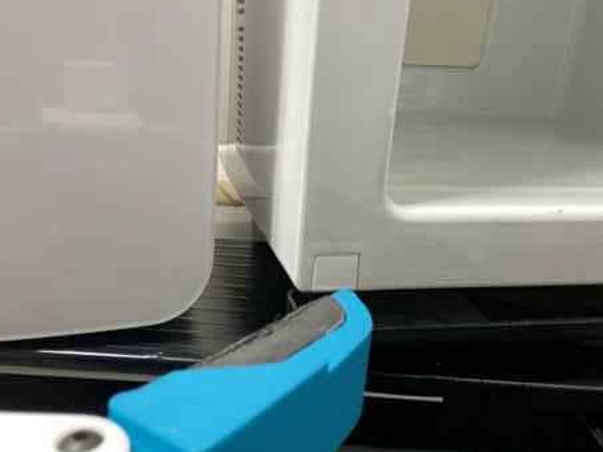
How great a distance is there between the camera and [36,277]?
0.264 m

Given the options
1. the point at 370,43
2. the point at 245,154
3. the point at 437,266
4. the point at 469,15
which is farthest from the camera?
the point at 469,15

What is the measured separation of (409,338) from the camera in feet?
0.844

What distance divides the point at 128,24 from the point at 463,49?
0.375m

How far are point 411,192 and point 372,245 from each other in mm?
43

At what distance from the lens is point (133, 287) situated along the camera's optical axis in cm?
27.2

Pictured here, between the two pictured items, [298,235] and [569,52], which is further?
[569,52]

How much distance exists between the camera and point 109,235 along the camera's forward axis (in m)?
0.261

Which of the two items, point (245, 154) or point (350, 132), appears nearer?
point (350, 132)

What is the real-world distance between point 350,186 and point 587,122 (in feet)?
1.226

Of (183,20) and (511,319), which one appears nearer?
(183,20)

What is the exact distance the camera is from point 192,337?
0.298 m

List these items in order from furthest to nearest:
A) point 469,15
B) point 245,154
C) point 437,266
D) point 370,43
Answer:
point 469,15
point 245,154
point 437,266
point 370,43

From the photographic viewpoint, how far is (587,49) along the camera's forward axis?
537 millimetres

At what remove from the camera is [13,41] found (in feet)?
0.757

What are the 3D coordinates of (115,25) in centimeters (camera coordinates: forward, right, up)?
(23.3, -7.3, 7.8)

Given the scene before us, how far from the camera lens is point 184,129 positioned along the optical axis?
0.250 m

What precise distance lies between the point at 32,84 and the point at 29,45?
1.5 cm

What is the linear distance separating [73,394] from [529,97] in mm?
465

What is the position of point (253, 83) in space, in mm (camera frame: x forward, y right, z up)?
(310, -25, 74)

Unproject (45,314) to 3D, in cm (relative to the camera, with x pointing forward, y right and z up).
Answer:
(27.1, -11.8, -4.1)

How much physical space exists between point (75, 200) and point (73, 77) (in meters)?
0.052

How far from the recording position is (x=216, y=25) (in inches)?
9.49
